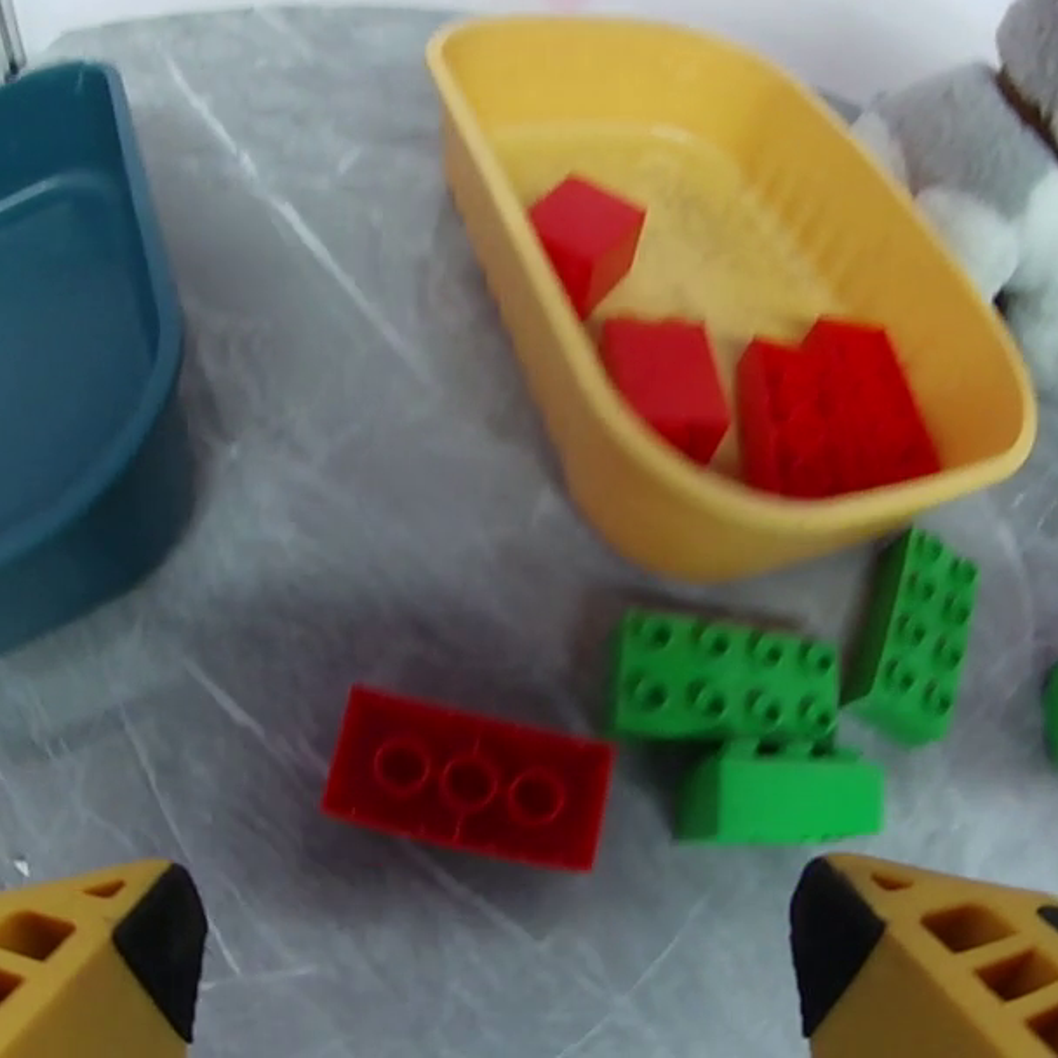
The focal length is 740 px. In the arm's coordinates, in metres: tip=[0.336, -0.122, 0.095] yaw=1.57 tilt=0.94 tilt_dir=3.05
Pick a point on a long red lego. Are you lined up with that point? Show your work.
Long red lego: pixel (467, 776)
Spot straight below the gripper: (467, 891)
Offset right in the picture ≈ -0.002 m
Offset up in the picture ≈ 0.027 m
Picture right, in the arm's axes = (cos(yaw), sin(yaw)) = (cos(1.57), sin(1.57)) = (0.001, 1.000)
Picture up, in the arm's axes = (-sin(yaw), cos(yaw)) = (-1.000, 0.001)
Move = offset right × picture right + offset up × picture up = -0.002 × (0.001, 1.000) + 0.027 × (-1.000, 0.001) = (-0.027, -0.002) m
New position = tip + move = (0.336, -0.122) + (-0.027, -0.002) = (0.309, -0.124) m
Distance to move = √((-0.027)² + (-0.002)²) = 0.027 m
Lined up (within 0.02 m)? 0.027 ≥ 0.02, so no
